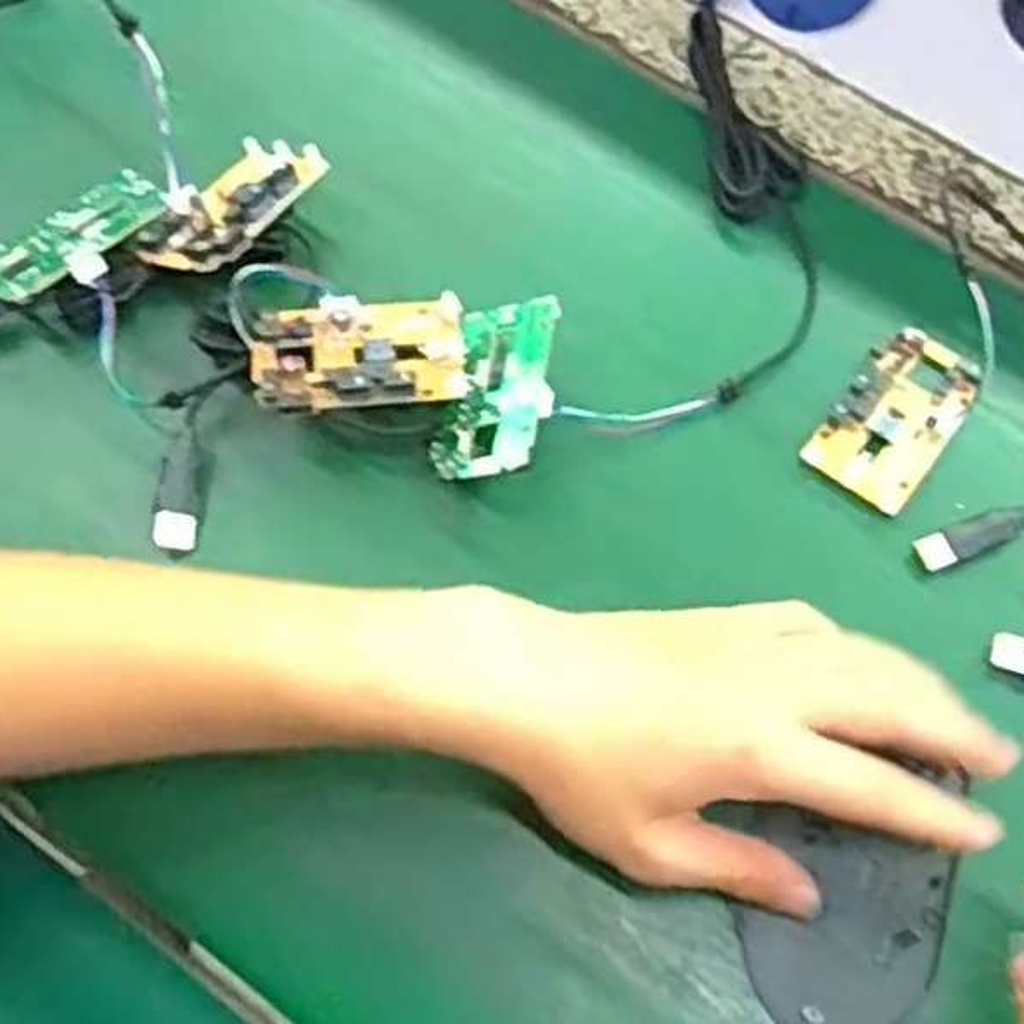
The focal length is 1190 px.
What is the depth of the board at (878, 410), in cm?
48.2
